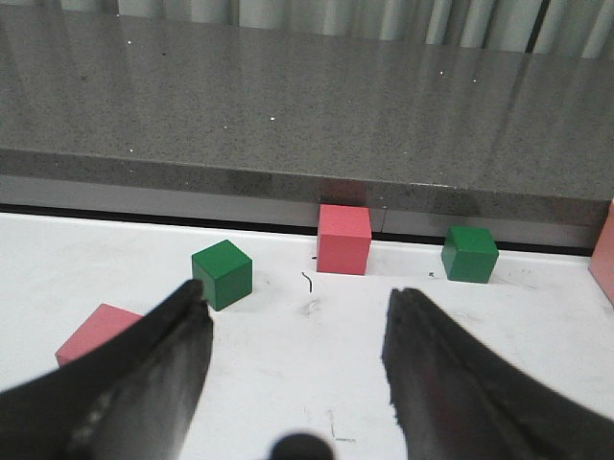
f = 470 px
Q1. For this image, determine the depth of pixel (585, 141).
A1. 28.1 inches, roughly.

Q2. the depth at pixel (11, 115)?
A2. 25.2 inches.

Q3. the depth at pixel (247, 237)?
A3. Roughly 24.1 inches.

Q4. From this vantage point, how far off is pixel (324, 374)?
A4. Somewhere near 17.7 inches.

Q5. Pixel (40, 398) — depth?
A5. About 2.6 inches.

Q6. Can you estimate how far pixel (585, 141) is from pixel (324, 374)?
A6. About 21.5 inches apart.

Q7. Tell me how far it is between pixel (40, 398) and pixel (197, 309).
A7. 1.5 inches or so.

